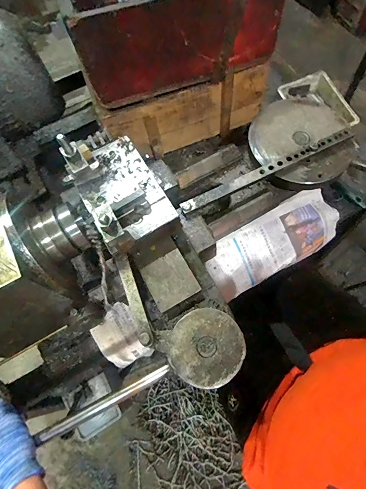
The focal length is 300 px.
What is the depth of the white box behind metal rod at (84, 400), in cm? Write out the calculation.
Edges: (72, 434), (117, 405)
True span ≈ 10.3 cm
Apparent span = √((117 − 72)² + (434 − 405)²) = 54 px
Depth = focal length × true span / apparent span = 300 × 10.3 / 54 = 57.2 cm
